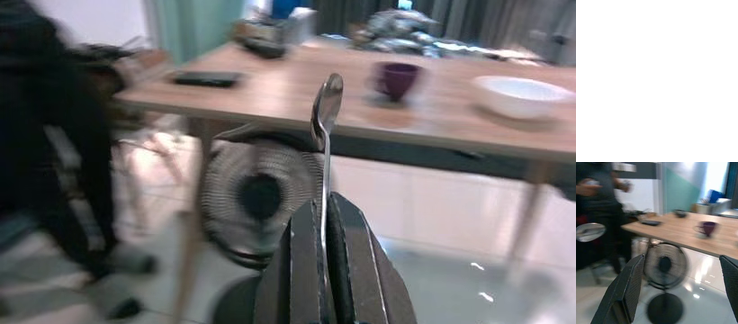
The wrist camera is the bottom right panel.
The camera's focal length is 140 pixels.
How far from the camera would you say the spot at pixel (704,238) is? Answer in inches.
27 in

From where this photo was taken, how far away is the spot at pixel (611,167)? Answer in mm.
1211 mm

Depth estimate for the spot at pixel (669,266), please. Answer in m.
0.95 m

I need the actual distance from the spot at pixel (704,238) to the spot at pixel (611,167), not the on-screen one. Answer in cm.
105 cm

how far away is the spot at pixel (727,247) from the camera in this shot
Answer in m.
0.56 m

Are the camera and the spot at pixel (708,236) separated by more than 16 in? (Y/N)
Y

